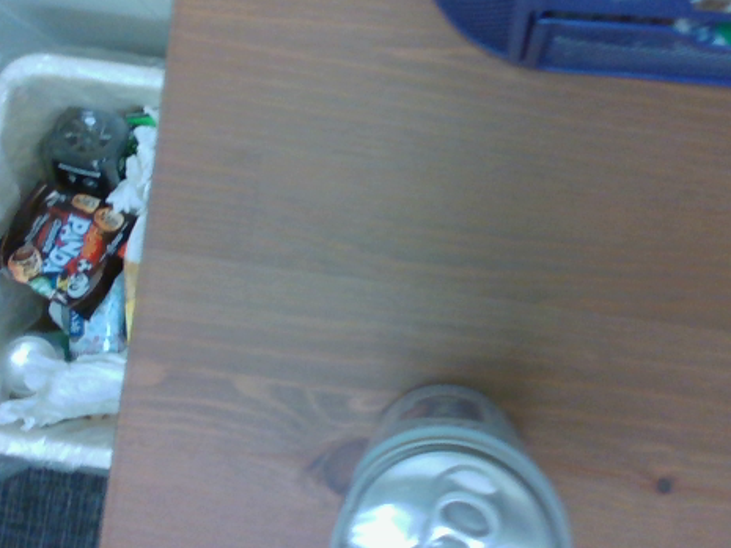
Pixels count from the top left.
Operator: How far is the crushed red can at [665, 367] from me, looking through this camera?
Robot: I don't see any crushed red can in this image.
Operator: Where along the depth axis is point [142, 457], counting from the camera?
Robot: 14.9 inches
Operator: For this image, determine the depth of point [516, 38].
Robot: 12.9 inches
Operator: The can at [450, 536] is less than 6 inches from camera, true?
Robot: Nope
